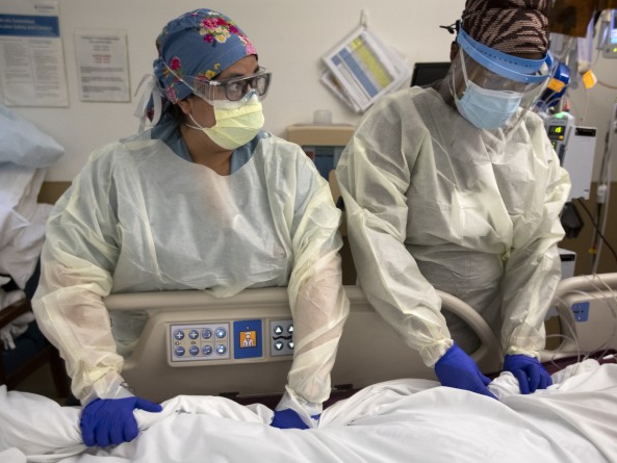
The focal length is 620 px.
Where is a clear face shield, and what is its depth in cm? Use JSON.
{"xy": [495, 84], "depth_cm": 143.5}
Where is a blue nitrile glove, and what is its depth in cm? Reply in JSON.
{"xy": [112, 420], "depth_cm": 116.7}
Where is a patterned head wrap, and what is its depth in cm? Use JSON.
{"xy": [197, 50], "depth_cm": 132.2}
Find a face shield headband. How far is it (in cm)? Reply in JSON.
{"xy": [507, 65], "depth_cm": 140.0}
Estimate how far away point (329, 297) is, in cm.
137.8
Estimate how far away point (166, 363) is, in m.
1.411
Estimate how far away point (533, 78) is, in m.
1.407
